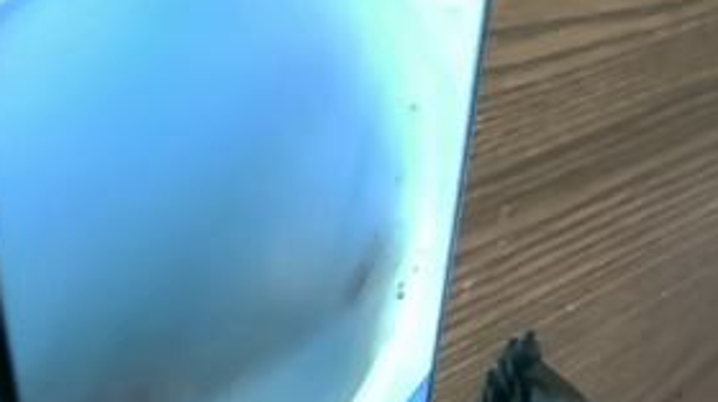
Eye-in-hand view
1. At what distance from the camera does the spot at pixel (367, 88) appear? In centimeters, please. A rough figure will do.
10 centimeters or so.
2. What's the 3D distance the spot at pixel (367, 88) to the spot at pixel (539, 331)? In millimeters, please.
approx 97 millimeters
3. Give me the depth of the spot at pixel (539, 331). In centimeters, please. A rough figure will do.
Somewhere near 18 centimeters.
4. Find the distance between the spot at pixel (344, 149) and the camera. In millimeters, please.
Looks like 100 millimeters.
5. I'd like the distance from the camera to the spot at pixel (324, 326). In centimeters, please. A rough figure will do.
I'd say 11 centimeters.
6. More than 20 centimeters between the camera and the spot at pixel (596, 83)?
No
